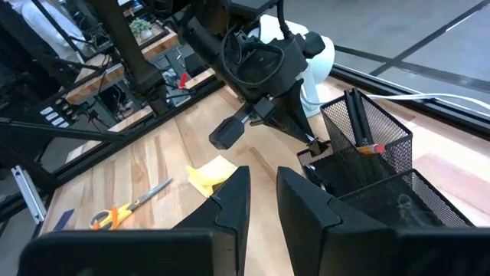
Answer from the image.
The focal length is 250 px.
> In 3D, how far are the fingertips from the organizer seen at (402,202) in millimetres? Leave out the unit.
255
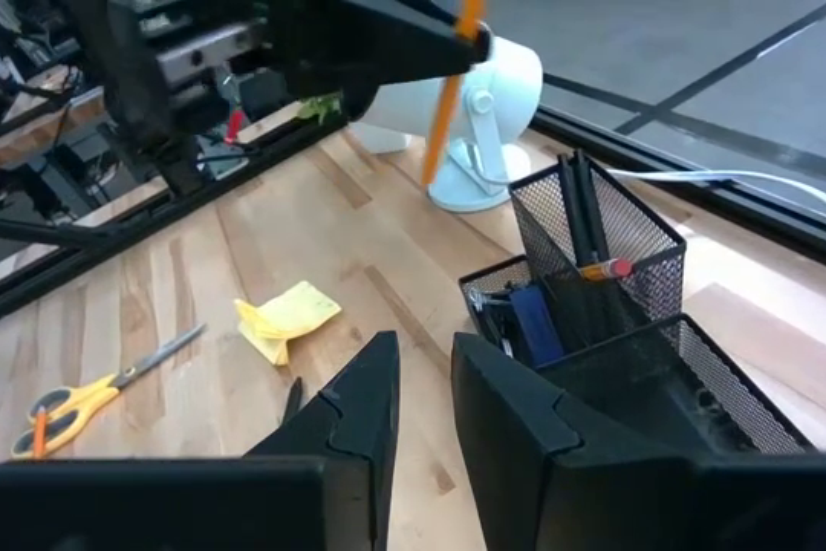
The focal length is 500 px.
> In 3D, how far are the fingertips from the organizer seen at (658,377) in millimetres? Leave out the unit.
230
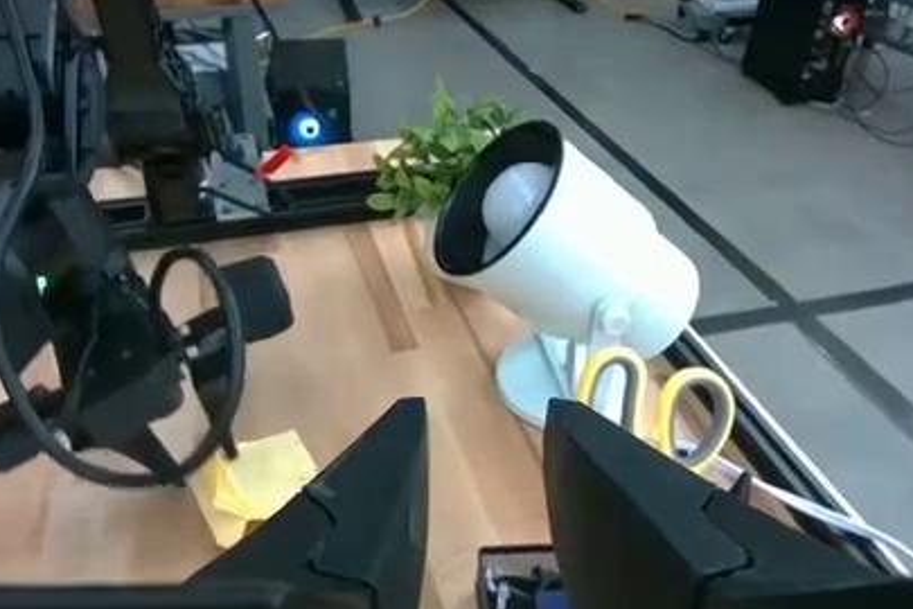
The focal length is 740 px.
> In 3D, how far are the fingertips from the yellow-handled scissors seen at (609,359) in millimetres? Leave out the unit.
242
